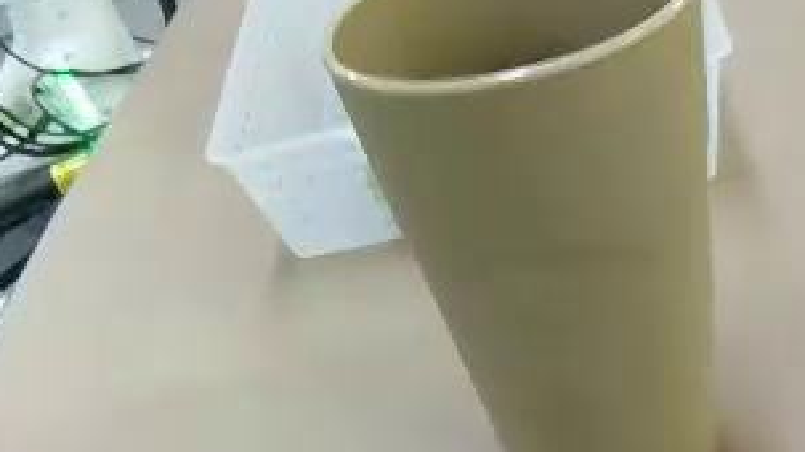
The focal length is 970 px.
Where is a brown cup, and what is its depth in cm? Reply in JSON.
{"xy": [548, 232], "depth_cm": 19.9}
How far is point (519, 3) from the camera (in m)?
0.24
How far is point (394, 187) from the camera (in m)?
0.21
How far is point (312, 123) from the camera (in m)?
0.47
